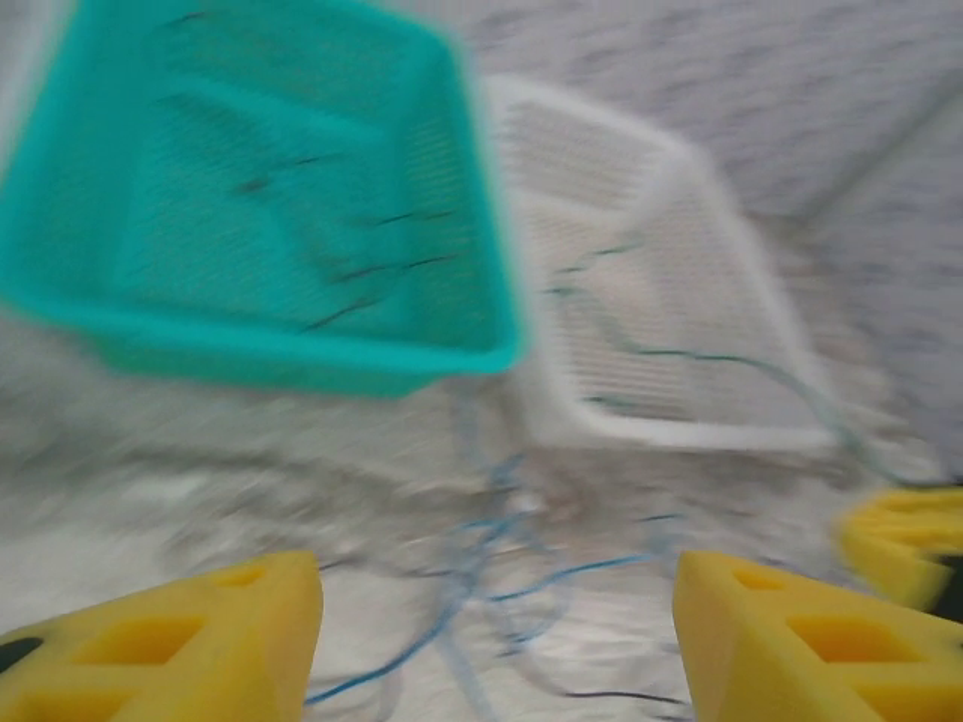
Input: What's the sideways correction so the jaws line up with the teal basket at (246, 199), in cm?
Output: Looks like 18.7 cm left.
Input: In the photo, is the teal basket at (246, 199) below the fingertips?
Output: No.
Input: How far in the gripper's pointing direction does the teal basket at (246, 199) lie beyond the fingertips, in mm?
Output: The teal basket at (246, 199) is 377 mm ahead.
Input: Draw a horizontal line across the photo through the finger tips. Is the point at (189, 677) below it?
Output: Yes.
